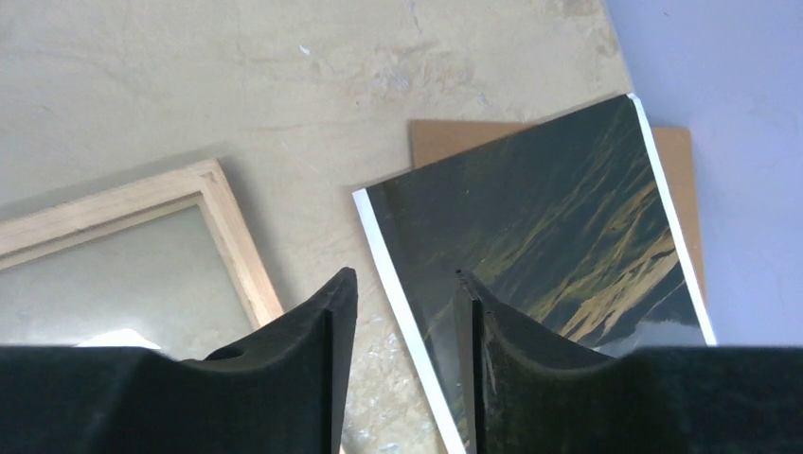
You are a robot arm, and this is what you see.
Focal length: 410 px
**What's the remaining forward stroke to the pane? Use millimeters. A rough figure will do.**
40mm

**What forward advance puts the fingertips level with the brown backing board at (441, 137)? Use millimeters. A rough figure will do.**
162mm

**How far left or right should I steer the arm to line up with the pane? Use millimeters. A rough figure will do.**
left: 149mm

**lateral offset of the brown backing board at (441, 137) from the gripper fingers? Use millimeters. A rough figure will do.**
right: 25mm

